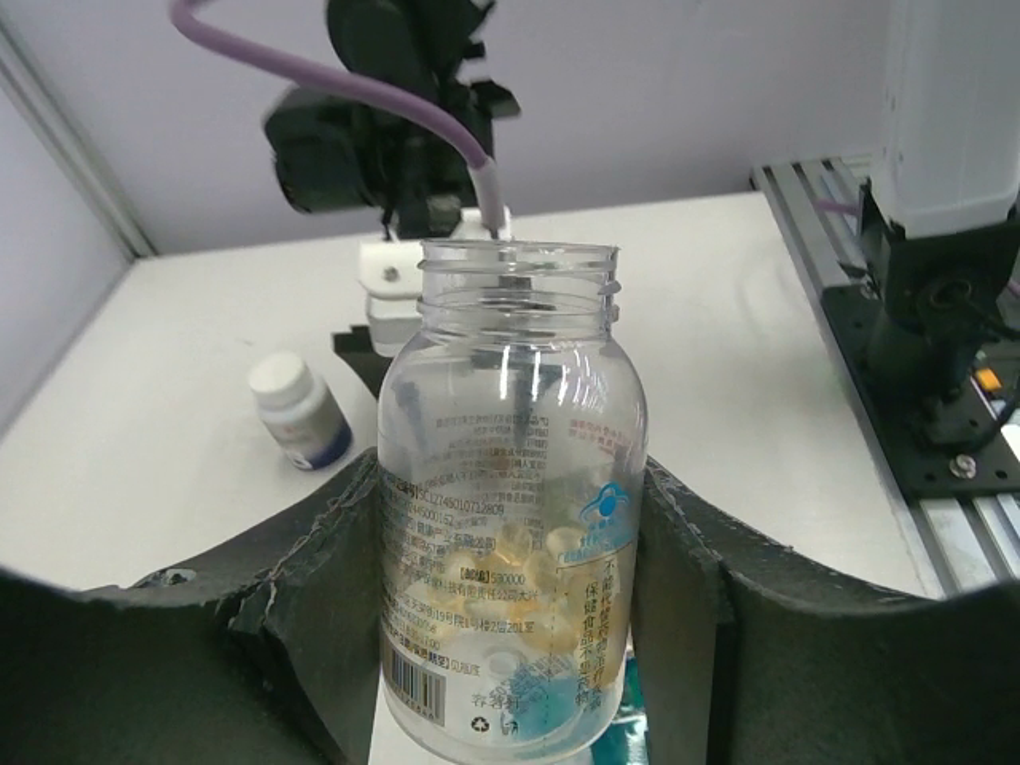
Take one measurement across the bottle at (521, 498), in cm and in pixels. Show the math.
Actual size ≈ 4.7 cm
Edge pixels: (381, 498), (641, 498)
Apparent size = 641 − 381 = 260 px
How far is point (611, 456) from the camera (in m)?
0.105
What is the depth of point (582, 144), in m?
0.653
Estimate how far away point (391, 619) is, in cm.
11.5
